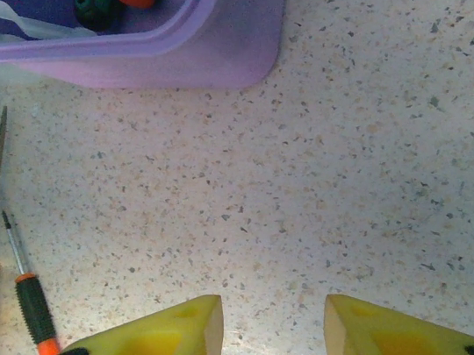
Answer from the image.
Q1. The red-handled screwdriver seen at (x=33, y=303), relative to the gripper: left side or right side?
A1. left

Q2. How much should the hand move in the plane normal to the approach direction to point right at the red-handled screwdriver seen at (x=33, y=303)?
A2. 15.4 centimeters left; 9.5 centimeters down

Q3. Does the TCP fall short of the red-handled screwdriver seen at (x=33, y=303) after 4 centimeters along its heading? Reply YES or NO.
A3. YES

